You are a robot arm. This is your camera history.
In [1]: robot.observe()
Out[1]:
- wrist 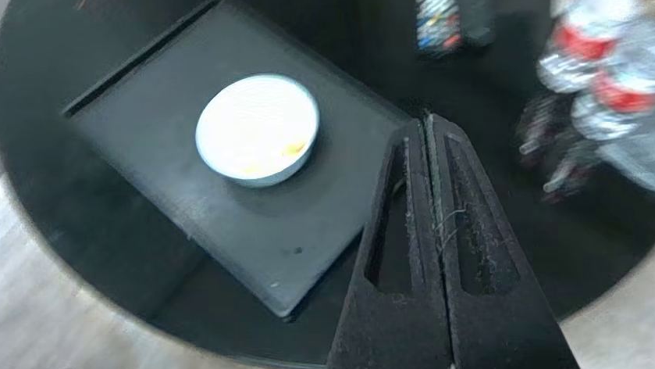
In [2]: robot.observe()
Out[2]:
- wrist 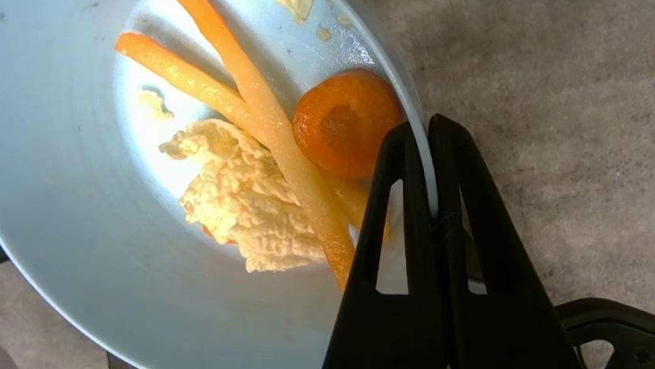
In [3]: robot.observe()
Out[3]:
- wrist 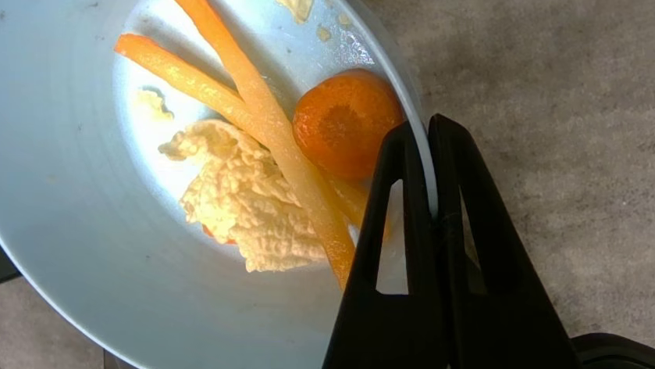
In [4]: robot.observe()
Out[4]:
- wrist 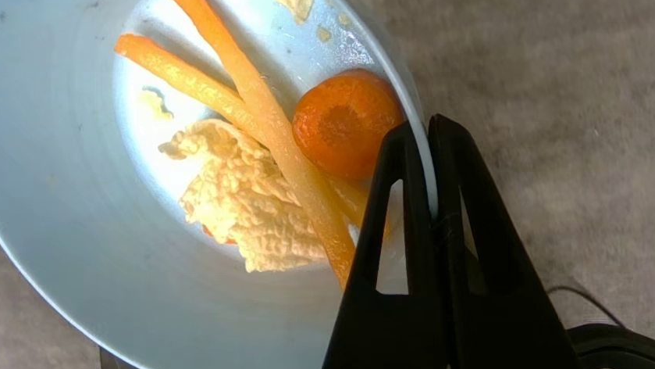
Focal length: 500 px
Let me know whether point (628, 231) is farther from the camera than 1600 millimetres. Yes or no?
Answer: No.
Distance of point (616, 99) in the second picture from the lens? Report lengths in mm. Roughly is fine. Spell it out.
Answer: Six hundred twenty millimetres.
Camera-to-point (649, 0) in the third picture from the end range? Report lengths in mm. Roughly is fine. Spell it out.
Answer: Five hundred eighty-one millimetres.
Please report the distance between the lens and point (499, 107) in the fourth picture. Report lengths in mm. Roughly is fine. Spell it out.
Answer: Six hundred fifty-one millimetres.
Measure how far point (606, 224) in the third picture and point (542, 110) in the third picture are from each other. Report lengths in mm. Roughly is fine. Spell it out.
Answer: One hundred eighty-seven millimetres.
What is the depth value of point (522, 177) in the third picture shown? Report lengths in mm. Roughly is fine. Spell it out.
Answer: Six hundred seventy-seven millimetres.
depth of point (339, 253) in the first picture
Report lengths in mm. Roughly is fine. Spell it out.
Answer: Five hundred thirteen millimetres.
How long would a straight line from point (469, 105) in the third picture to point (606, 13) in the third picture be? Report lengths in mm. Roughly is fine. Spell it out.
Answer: Two hundred ten millimetres.
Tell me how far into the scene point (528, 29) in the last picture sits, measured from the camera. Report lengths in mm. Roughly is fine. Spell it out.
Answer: Six hundred nine millimetres.
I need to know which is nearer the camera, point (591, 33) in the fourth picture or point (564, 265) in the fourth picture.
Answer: Point (591, 33) in the fourth picture.
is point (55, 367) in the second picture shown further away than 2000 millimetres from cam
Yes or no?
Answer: No.
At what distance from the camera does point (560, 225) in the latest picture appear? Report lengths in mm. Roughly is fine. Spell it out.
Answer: Six hundred eighty-six millimetres.
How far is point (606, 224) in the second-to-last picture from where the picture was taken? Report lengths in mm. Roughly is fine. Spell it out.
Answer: Six hundred sixty-five millimetres.
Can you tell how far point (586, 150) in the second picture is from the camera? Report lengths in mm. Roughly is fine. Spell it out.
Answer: Six hundred fifty-two millimetres.
